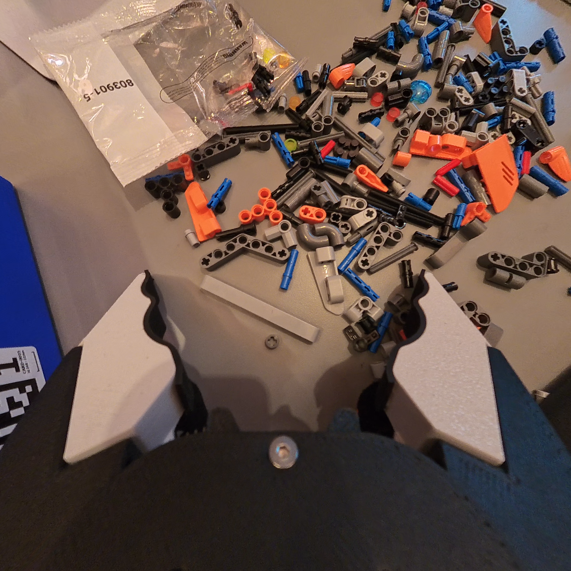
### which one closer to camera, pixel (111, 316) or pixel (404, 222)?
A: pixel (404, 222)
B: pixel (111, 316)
B

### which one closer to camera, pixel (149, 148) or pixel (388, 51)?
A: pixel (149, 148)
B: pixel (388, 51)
A

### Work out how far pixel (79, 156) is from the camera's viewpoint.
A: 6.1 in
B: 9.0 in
A

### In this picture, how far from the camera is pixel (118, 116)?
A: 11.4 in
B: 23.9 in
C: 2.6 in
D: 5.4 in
D

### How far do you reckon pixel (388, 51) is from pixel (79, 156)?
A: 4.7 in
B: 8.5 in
B

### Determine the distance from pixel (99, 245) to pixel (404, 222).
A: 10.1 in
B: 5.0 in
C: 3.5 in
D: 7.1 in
D

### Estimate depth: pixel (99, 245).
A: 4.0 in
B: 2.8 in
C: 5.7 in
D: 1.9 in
C

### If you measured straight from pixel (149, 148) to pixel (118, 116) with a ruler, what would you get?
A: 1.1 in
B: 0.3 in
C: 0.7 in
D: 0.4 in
A

